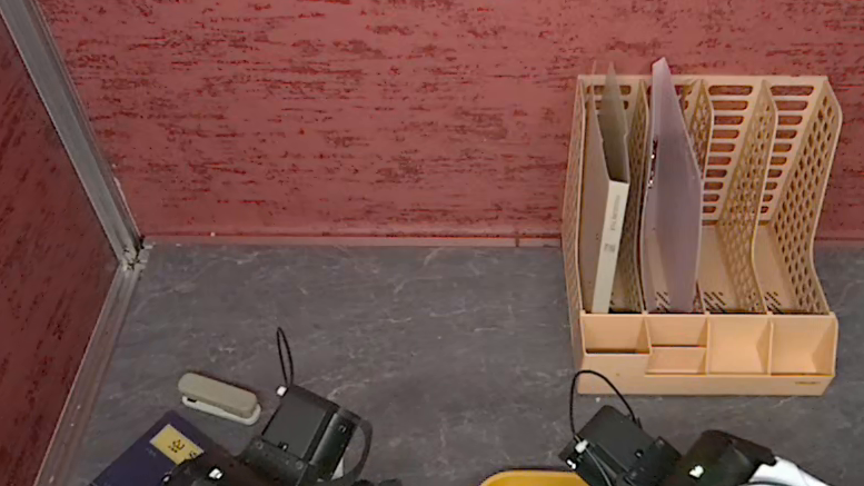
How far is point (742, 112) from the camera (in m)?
1.082
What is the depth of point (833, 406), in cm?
105.5
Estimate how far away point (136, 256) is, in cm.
124.6
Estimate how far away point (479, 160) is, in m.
1.158
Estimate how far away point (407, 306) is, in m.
1.164
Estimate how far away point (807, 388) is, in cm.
105.3
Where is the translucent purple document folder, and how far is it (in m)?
(673, 267), 1.191 m
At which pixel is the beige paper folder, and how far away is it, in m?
(606, 174), 0.877 m
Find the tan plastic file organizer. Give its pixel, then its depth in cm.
(705, 216), 123.7 cm
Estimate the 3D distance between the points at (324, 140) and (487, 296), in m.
0.320
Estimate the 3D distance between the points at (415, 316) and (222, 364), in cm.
27.0
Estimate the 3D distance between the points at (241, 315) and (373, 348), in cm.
20.3
